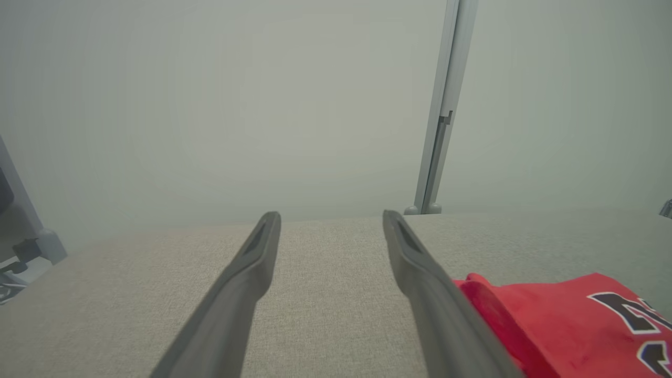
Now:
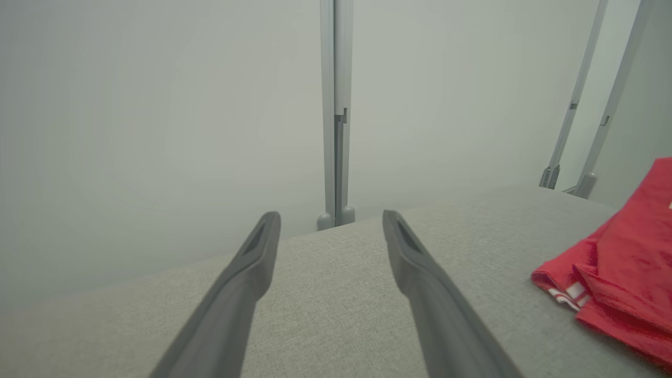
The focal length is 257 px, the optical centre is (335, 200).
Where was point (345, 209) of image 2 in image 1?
[433, 205]
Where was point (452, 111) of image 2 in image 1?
[563, 123]
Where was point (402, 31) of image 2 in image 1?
[520, 41]
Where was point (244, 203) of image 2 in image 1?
[347, 185]
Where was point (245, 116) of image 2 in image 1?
[363, 111]
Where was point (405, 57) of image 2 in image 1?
[519, 66]
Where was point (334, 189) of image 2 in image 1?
[426, 185]
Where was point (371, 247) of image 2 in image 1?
[468, 231]
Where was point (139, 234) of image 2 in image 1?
[267, 196]
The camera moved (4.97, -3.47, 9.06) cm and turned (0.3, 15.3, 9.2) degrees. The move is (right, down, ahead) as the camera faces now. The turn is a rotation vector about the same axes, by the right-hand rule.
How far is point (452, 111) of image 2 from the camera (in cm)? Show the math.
Same point in image 1: (563, 123)
Lens distortion: too large to triangulate
Depth ≈ 74.1 cm
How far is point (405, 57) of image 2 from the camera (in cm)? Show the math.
Same point in image 1: (519, 66)
Lens distortion: small
Corrected for the turn = (519, 66) rotated by (-0.3, -15.3, -9.2) degrees = (411, 65)
Shift in y = 65 − 57 = 8 px, too small to triangulate
Depth ≈ 61.9 cm
